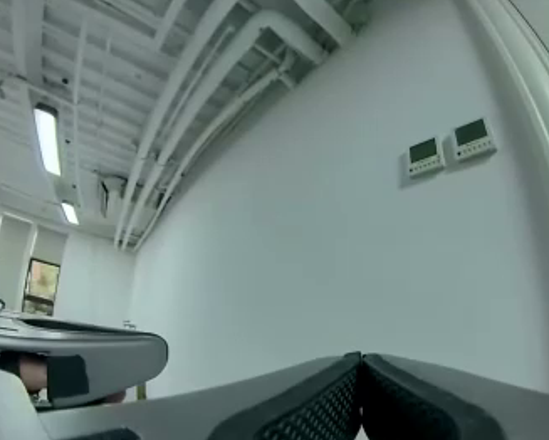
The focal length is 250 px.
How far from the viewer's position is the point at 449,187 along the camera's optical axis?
1.423 feet

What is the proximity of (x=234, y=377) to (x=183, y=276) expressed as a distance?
1.041 meters

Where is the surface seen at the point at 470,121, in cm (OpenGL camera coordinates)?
(41.7, 22.9, -42.6)

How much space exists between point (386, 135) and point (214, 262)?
42.73 inches

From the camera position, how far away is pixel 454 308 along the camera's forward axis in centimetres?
36.0

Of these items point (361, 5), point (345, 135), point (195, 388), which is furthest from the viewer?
point (195, 388)

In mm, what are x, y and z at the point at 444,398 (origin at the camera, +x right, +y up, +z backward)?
(45, -53, -52)

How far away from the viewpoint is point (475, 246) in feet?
1.170

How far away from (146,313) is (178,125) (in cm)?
218.6

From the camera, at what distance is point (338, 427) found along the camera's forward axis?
0.259ft

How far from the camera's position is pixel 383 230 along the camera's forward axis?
0.547m

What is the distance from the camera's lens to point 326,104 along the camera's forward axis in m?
0.950

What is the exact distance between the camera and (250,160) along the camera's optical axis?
4.588 feet

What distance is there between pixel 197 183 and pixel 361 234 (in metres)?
1.968

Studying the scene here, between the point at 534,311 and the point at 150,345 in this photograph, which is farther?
the point at 534,311

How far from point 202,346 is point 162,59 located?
186.5cm

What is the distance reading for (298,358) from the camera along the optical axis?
2.185 feet

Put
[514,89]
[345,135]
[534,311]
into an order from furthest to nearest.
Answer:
[345,135]
[514,89]
[534,311]

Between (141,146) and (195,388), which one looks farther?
(141,146)

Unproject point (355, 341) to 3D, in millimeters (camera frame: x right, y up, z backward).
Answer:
(170, -281, -523)

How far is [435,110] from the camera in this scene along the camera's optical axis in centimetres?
51.6

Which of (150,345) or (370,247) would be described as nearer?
(150,345)

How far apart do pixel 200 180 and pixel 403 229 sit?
201.2cm
